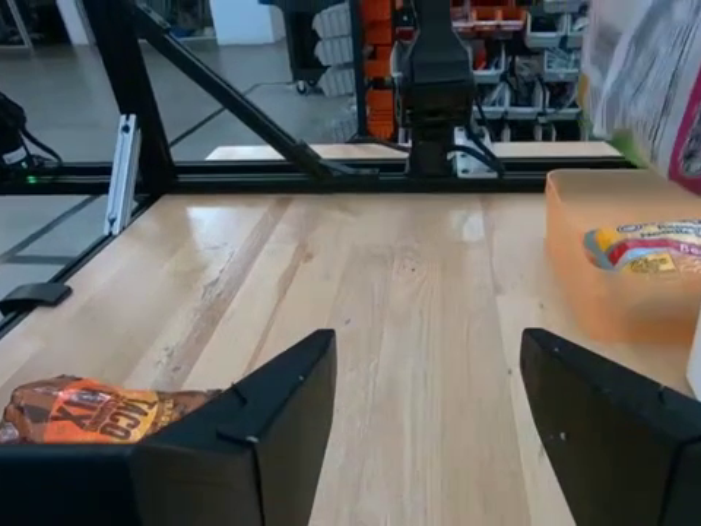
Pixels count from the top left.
In the photo, does the orange bin at (631, 307) lie right or left of the brown packet at (63, 409)?
Answer:
right
Is the brown packet at (63, 409) down or up from the orange bin at (631, 307) as it appears in the image?
Answer:
down
